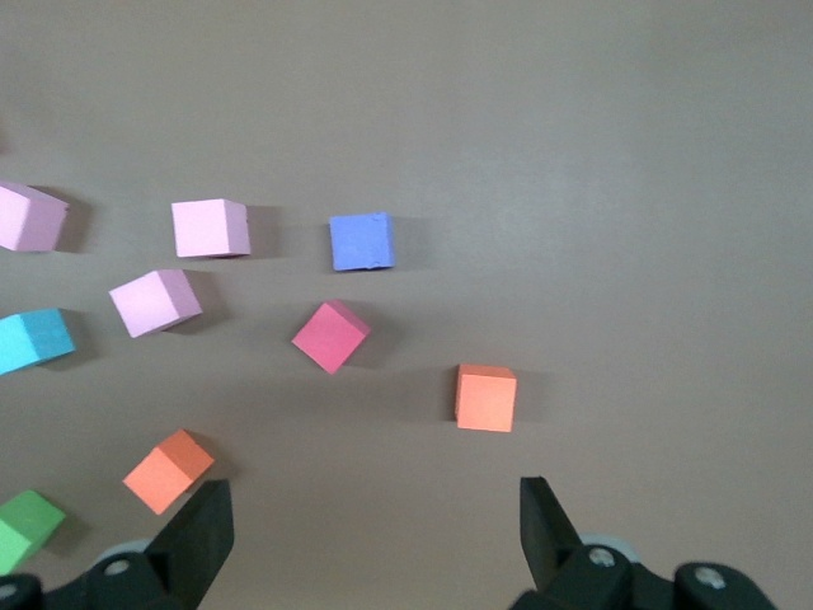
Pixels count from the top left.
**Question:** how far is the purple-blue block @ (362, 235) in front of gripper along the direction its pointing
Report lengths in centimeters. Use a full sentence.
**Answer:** Along the tool axis, the purple-blue block @ (362, 235) sits beyond the tool tip by 38.4 cm.

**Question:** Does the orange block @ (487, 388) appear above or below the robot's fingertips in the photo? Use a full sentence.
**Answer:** In the photo, the orange block @ (487, 388) is above the robot's fingertips.

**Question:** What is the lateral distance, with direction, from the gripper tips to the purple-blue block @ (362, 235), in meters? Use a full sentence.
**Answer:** Relative to the jaws, the side-to-side position of the purple-blue block @ (362, 235) is 0.036 m left.

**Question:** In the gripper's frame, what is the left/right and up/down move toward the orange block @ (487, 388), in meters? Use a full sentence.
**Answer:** In the gripper's frame, pointing the fingers straight at the orange block @ (487, 388) calls for a shift of 0.100 m right and 0.074 m down.

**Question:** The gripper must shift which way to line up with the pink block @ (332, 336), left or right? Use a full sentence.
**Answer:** To grasp the pink block @ (332, 336), the jaws have to slide left.

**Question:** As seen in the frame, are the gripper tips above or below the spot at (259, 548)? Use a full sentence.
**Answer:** In the frame, the gripper tips are above the spot at (259, 548).

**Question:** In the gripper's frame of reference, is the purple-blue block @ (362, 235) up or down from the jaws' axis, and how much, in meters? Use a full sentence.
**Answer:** The up/down move of the end effector in its own frame that lines it up with the purple-blue block @ (362, 235) is 0.093 m up.

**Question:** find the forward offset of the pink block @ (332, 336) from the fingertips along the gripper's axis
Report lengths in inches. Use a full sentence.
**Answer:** Depth-wise, along the approach, the pink block @ (332, 336) lies in front of the fingers by 15.1 in.

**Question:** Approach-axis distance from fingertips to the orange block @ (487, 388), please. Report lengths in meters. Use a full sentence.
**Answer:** The gripper's remaining advance to be level with the orange block @ (487, 388) is 0.373 m.

